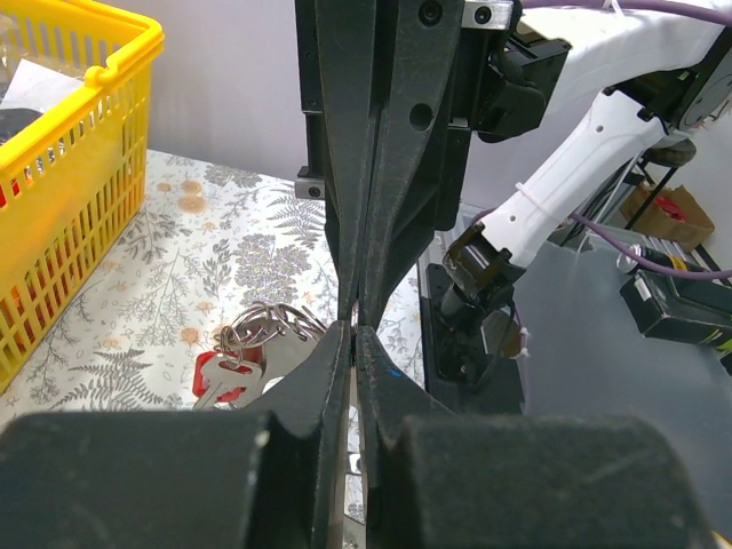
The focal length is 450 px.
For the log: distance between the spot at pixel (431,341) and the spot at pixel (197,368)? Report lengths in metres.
Roughly 0.287m in a straight line.

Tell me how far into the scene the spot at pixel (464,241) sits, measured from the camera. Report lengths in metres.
The depth is 0.528m.

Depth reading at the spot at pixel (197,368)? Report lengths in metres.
It's about 0.466m away.

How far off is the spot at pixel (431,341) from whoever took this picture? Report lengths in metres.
0.580m.

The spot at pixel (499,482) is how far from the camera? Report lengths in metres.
Around 0.030m.

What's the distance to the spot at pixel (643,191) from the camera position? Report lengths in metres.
Roughly 2.012m.

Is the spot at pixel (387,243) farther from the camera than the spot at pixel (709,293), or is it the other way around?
I think the spot at pixel (709,293).

